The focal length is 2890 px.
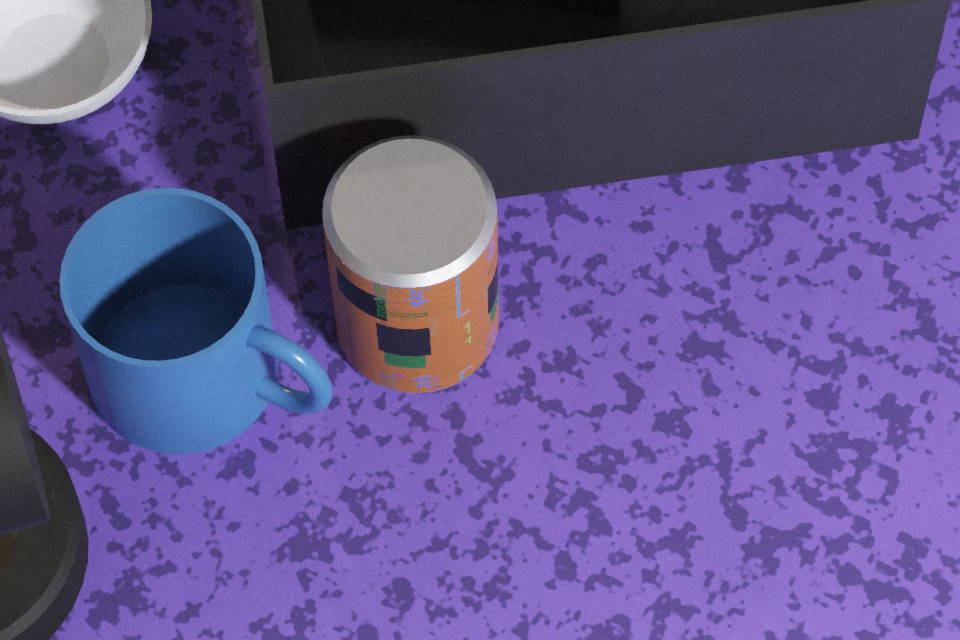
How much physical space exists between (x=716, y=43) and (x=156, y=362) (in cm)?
27.9

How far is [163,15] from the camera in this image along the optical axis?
1395 millimetres

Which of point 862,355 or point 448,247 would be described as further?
point 862,355

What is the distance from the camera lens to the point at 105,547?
1.269 meters

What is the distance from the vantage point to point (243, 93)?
4.510ft

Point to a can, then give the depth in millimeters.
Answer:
(413, 262), 1207 millimeters

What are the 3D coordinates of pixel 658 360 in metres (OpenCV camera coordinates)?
(0.081, 0.018, 1.307)

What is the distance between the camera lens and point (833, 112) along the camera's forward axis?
4.343ft

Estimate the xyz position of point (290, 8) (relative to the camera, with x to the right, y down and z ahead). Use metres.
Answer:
(-0.091, -0.150, 1.393)

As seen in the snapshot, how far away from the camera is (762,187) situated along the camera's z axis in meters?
1.347

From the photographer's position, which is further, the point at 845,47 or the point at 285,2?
the point at 285,2

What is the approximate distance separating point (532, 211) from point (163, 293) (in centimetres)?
17.5

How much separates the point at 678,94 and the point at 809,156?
0.097 metres

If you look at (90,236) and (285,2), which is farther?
(285,2)

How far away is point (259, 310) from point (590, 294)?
171 mm

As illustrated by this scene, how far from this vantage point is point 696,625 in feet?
4.096

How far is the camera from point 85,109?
1.333 m

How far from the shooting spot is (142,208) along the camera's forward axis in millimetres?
1256
